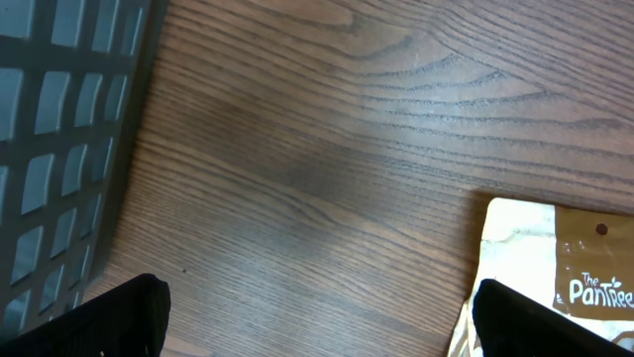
Query: Suppose someone pokes the grey basket at 77,44 so it slides right in the picture; does it go toward the centre or away from the centre of the frame? Format: JSON
Result: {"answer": "toward the centre"}
Query: If the snack bag at 558,249 were knocked straight sideways toward the farther of the photo's left and right edges, which edge would it head for, right or left? Format: JSON
Result: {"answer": "left"}
